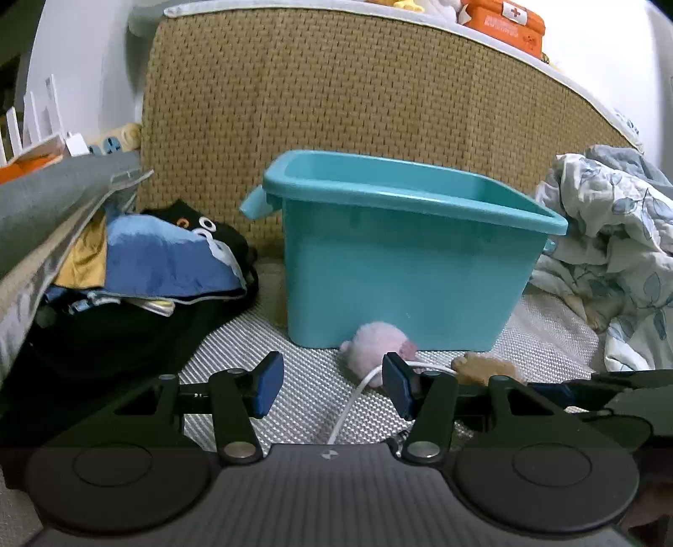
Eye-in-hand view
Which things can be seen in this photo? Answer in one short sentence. The photo shows a teal bin, a woven headboard, a pink plush ball, a white cable, piled clothes, floral bedding, an orange box and black gripper parts.
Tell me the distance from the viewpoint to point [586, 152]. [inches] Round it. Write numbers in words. sixteen inches
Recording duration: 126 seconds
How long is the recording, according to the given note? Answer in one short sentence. The recording lasts 126 seconds.
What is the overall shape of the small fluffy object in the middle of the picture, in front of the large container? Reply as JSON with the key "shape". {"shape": "round"}
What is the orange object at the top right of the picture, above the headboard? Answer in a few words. A box with a first-aid cross
